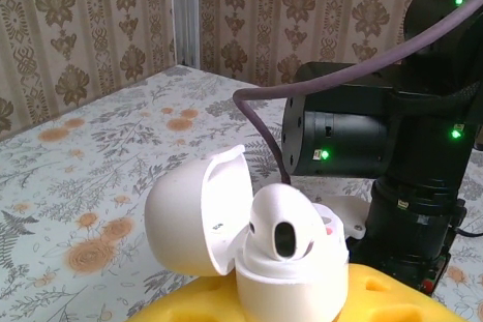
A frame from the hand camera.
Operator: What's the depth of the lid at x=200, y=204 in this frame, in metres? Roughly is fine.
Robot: The depth is 0.07 metres.
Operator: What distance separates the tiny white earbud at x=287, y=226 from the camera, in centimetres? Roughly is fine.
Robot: Depth: 7 centimetres.
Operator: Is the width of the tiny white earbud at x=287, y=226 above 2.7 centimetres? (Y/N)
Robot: N
